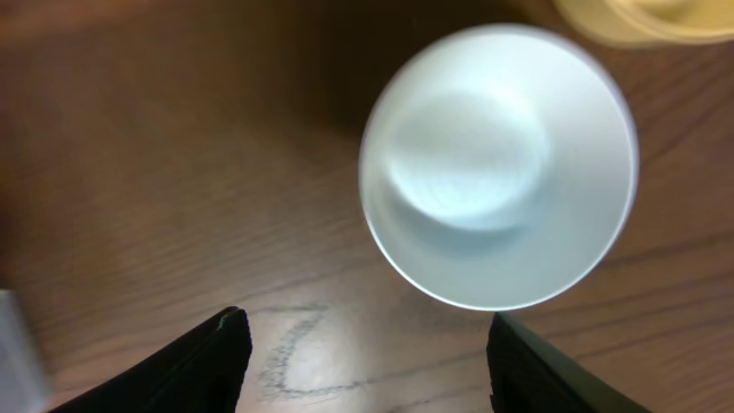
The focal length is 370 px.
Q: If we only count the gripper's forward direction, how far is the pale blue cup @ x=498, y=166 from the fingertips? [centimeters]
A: Something like 11.7 centimeters.
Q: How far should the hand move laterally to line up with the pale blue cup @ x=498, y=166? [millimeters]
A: 71 millimeters to the right, roughly.
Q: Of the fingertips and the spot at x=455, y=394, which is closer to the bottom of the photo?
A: The spot at x=455, y=394 is nearer the bottom of the photo than the fingertips.
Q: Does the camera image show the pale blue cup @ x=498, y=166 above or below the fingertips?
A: The pale blue cup @ x=498, y=166 appears above the fingertips in the camera image.
